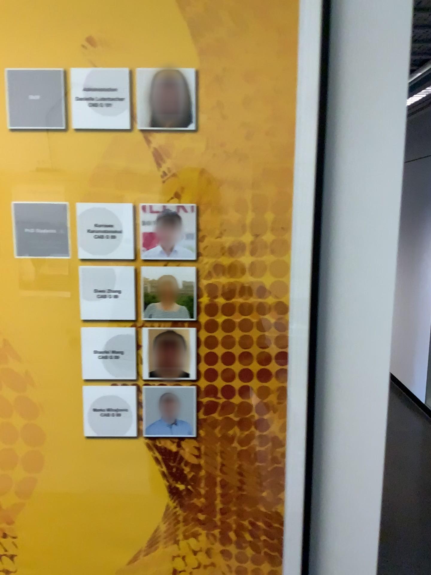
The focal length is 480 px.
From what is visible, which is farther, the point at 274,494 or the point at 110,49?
the point at 274,494

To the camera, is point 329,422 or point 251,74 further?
point 329,422

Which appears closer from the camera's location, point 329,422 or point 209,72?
point 209,72

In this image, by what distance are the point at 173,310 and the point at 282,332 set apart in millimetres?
157

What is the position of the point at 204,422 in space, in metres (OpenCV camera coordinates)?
(-0.01, 0.20, 0.68)

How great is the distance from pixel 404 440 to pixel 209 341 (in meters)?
3.25

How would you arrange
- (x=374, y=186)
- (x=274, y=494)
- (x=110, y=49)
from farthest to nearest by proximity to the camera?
(x=274, y=494) > (x=374, y=186) > (x=110, y=49)

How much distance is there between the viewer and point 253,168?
0.63 meters

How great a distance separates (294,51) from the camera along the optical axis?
0.61 meters

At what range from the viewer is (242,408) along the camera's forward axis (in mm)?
679

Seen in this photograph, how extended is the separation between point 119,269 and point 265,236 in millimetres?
205

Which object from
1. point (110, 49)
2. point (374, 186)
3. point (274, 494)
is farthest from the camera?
point (274, 494)

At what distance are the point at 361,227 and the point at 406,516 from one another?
258 centimetres

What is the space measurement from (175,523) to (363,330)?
398 mm

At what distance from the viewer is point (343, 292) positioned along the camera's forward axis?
0.68 metres

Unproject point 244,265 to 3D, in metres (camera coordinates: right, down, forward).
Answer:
(0.04, -0.02, 0.65)

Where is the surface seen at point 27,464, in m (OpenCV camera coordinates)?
(-0.28, 0.27, 0.70)

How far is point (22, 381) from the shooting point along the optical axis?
2.23 feet

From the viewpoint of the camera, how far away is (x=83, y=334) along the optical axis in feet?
2.19

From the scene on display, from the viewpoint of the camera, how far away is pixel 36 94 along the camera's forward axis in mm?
624

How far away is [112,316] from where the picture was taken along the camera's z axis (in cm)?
66

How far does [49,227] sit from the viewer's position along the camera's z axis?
2.12 feet

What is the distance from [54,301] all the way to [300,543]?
523 mm
